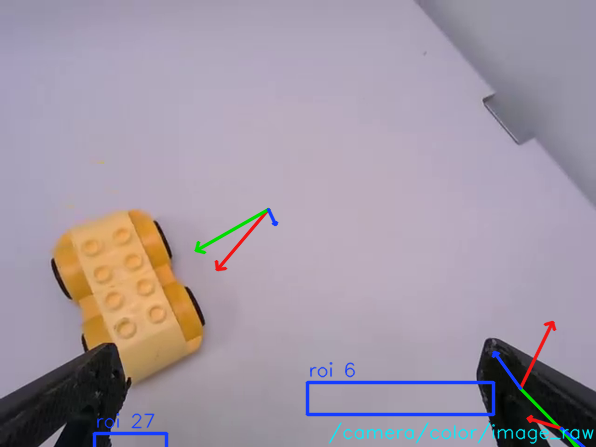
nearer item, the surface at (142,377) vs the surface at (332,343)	surface at (142,377)
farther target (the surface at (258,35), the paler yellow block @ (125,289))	surface at (258,35)
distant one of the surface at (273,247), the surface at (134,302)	surface at (273,247)
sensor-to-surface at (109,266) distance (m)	0.188
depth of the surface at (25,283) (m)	0.211
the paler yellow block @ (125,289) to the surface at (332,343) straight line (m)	0.134
